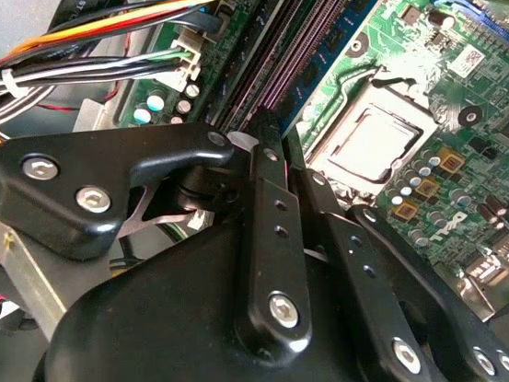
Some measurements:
- how wide is the processor socket, more than 24 millimetres?
- Yes.
- Give me the range from the camera to the processor socket. Answer in millimetres. Tell me briefly.
- Roughly 183 millimetres from the viewpoint.
